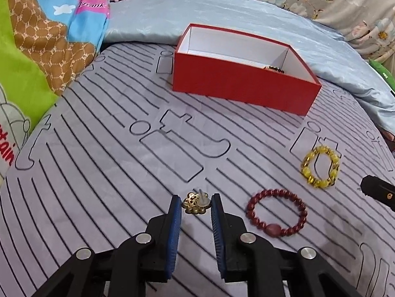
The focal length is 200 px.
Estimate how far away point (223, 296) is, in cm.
13.0
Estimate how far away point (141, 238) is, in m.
0.073
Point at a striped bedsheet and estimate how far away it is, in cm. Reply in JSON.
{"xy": [117, 171], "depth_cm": 19.5}
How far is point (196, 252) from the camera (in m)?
0.155
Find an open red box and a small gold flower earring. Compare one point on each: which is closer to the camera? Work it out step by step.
Open red box: at (243, 93), depth ≈ 28.7 cm
Small gold flower earring: at (192, 205), depth ≈ 12.6 cm
Comparison: 12.6 < 28.7
Answer: small gold flower earring
